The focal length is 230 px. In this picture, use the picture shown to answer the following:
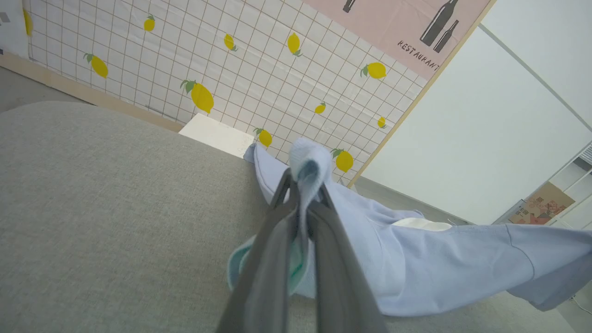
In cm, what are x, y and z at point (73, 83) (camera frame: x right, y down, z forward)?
(-75.6, -25.3, 73.3)

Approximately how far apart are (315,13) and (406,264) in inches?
26.53

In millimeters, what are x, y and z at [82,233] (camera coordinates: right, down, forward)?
(-170, 60, 172)

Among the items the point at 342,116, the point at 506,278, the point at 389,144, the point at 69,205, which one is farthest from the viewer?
the point at 389,144

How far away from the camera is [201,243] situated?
0.687ft

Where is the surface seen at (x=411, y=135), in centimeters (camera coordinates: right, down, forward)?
(53.8, -10.4, 104.7)

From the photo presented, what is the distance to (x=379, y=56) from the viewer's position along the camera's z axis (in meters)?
0.720

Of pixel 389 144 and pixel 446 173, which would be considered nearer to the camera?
pixel 389 144

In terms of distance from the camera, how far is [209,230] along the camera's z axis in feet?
0.733

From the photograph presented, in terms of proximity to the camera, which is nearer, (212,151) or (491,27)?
(212,151)

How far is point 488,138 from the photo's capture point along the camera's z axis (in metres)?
1.072

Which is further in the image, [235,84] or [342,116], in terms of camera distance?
[342,116]

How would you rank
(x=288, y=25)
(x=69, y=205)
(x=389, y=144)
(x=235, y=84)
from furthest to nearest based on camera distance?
(x=389, y=144) > (x=235, y=84) > (x=288, y=25) > (x=69, y=205)

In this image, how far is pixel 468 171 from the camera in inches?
46.21

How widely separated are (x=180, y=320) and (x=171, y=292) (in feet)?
0.070

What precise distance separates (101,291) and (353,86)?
0.781 metres

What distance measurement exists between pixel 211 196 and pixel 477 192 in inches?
59.65

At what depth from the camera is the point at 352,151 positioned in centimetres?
91.3

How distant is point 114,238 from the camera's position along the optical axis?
7.08 inches

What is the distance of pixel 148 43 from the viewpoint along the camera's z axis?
67.8 centimetres

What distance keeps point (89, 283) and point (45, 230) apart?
59 mm

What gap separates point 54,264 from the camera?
148mm

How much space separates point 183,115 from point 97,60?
0.303m
